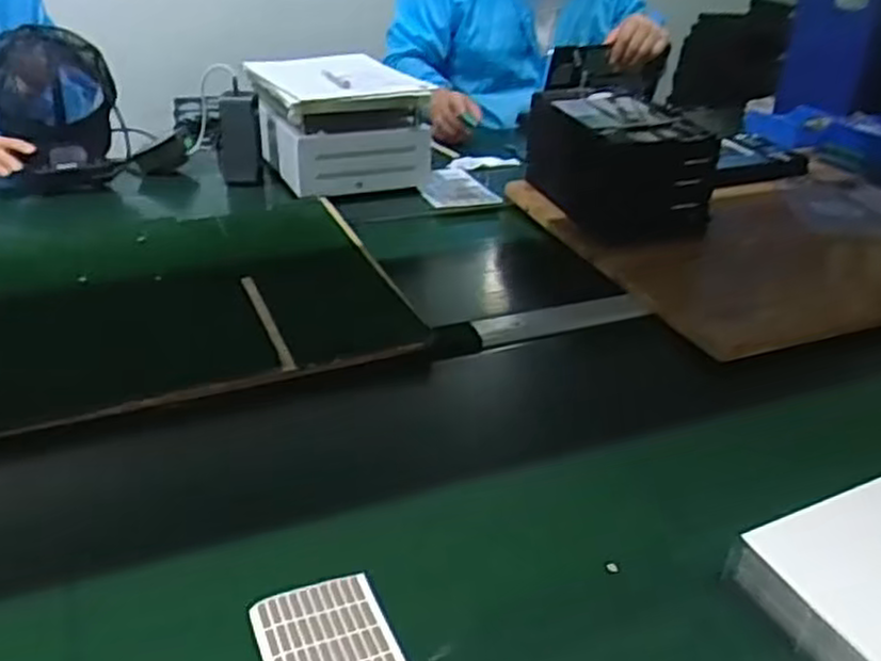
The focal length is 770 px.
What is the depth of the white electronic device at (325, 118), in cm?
114.4
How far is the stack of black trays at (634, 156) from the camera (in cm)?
107.1
